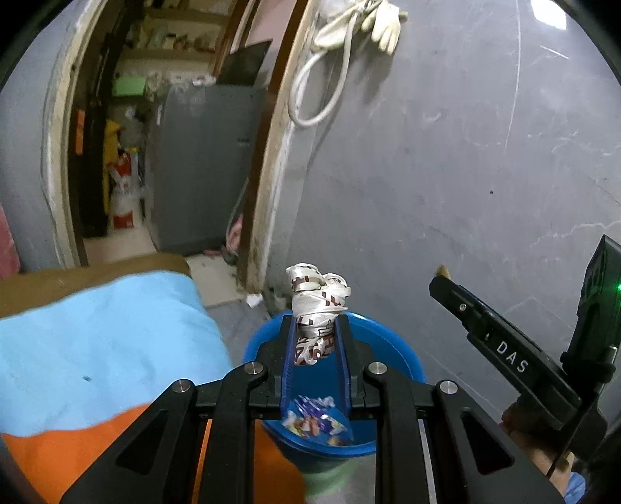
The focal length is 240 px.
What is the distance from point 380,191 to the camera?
61.6cm

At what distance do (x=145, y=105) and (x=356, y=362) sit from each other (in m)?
1.661

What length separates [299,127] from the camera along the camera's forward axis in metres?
0.714

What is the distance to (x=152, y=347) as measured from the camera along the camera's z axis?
15.5cm

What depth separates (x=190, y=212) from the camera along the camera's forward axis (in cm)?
101.3

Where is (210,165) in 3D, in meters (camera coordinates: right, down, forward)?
(-0.459, -0.434, 0.950)

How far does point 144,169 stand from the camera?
1.138 m

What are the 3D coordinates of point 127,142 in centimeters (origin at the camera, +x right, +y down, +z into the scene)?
(-117.0, -75.1, 102.5)

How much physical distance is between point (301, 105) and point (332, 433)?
3.079 ft

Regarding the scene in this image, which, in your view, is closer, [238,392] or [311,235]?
[238,392]

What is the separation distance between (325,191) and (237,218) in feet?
1.883

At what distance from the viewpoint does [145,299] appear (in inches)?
7.54

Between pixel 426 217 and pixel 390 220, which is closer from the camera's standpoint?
pixel 426 217

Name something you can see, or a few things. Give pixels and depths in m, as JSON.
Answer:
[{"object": "shared blue bucket", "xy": [404, 361], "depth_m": 0.352}]

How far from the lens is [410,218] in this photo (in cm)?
56.5

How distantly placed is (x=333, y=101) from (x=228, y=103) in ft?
1.712

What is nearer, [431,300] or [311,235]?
[431,300]

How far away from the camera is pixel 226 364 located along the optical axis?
0.580ft
